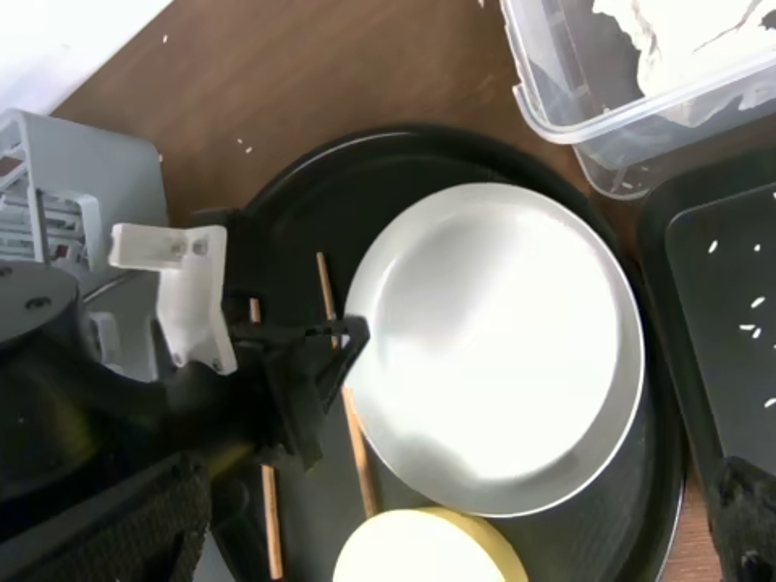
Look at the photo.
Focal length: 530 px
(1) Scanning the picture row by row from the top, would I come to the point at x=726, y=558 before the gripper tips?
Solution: no
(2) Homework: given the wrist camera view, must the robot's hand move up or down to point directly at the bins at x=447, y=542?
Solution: down
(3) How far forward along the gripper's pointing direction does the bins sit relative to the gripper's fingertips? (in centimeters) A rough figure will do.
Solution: 13
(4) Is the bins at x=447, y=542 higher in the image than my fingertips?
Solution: no
